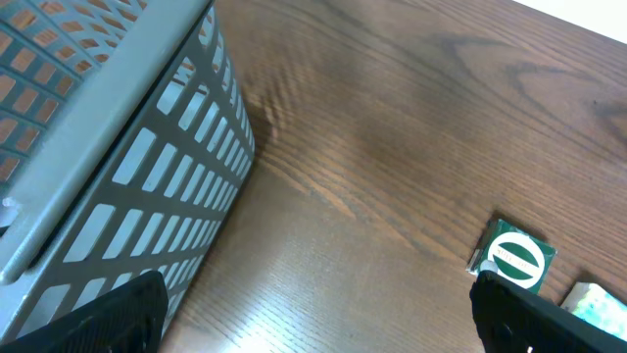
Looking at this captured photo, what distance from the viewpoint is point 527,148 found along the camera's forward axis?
36.8 cm

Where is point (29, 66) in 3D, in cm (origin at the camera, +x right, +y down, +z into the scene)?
(-28.5, -11.0, 31.4)

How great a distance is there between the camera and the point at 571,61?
0.39m

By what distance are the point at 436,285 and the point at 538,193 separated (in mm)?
157

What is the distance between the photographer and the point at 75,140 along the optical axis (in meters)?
0.10

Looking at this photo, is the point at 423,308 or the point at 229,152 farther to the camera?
the point at 423,308

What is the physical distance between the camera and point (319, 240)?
35.6cm

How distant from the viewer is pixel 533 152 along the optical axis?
14.43 inches

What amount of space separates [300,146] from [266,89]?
0.09m

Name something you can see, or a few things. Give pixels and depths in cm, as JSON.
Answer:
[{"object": "grey plastic lattice basket", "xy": [147, 168], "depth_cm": 15.0}]

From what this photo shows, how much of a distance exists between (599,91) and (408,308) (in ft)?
1.13

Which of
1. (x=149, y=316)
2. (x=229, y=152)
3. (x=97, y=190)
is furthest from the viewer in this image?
(x=229, y=152)

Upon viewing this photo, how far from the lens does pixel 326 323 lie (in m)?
0.34

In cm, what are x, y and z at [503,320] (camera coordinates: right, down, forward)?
(4.6, 3.5, 7.7)

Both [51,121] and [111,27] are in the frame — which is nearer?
[111,27]

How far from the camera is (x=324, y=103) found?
0.39 m

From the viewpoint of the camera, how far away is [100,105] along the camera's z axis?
0.357 ft

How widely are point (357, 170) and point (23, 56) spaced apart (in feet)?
1.18
